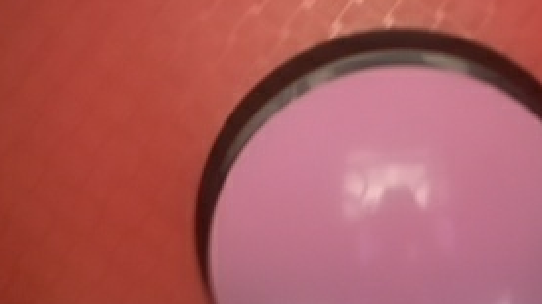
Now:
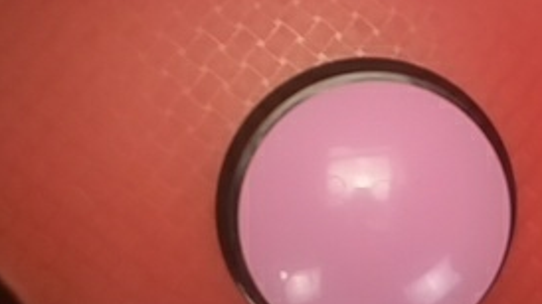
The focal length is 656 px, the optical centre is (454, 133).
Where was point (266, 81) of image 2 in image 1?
[262, 61]
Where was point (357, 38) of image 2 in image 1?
[384, 0]
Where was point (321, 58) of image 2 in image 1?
[336, 28]
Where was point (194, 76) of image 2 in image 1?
[169, 54]
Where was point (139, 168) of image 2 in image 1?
[102, 177]
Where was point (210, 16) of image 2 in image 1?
out of view
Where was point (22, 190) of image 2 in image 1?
out of view
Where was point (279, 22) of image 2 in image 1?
out of view
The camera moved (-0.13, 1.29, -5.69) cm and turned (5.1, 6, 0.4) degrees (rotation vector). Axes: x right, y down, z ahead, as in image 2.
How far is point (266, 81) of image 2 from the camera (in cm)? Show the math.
Same point in image 1: (262, 61)
Lens distortion: small
With the camera's turn undone = (262, 61) rotated by (-5.1, -6, -0.4) degrees = (186, 120)
Disparity in x = 186 - 266 = -80 px
Pixels from centre = 186 - 454 = -268 px
Depth = (focal length × move right - pixels from centre × move ahead) / disparity = (656 × (-0.13) - (-268) × (-5.69)) / (-80) = (-85.28 - 1524.92) / (-80) = -1610.2 / (-80) = 20.1 cm
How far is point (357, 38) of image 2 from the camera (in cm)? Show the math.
Same point in image 1: (384, 0)
Lens distortion: small
With the camera's turn undone = (384, 0) rotated by (-5.1, -6, -0.4) degrees = (314, 59)
Disparity in x = 314 - 357 = -43 px
Pixels from centre = 314 - 454 = -140 px
Depth = (focal length × move right - pixels from centre × move ahead) / disparity = (656 × (-0.13) - (-140) × (-5.69)) / (-43) = (-85.28 - 796.6) / (-43) = -881.88 / (-43) = 20.5 cm
